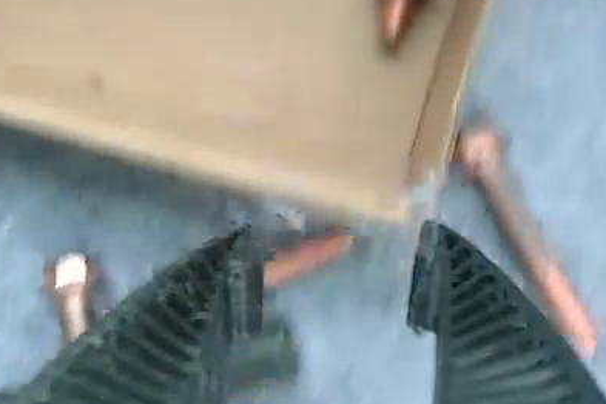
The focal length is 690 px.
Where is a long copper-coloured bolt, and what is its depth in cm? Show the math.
Location: (480, 144)
Edges: (469, 130), (577, 347)
Apparent span = √((577 − 469)² + (347 − 130)²) = 242 px
Actual span ≈ 7.0 cm
Distance from the camera = focal length × actual span ÷ apparent span = 690 × 7.0 ÷ 242 = 20.0 cm
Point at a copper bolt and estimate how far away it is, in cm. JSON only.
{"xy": [73, 275], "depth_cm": 20.1}
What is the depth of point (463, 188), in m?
0.199
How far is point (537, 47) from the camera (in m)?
0.194
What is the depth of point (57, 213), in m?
0.213
